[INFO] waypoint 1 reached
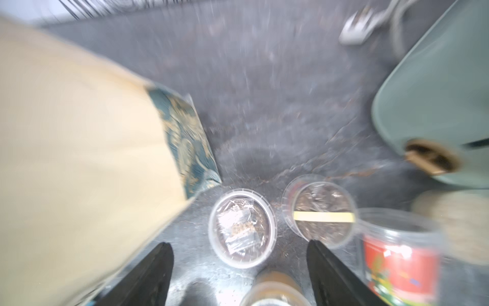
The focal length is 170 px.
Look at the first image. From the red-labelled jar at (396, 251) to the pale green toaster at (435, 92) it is 12 centimeters.
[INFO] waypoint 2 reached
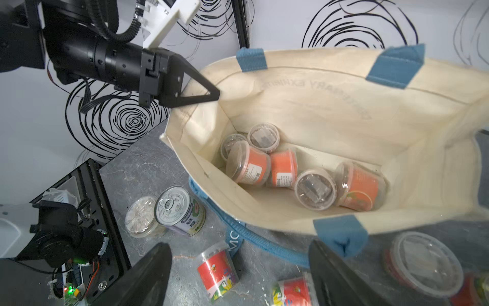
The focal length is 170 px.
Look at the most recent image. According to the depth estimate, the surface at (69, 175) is 56 centimeters from the camera.
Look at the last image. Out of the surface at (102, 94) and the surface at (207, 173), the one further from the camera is the surface at (102, 94).
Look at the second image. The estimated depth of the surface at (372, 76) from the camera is 20 centimeters.
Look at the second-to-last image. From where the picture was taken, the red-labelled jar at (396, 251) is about 14 centimeters away.
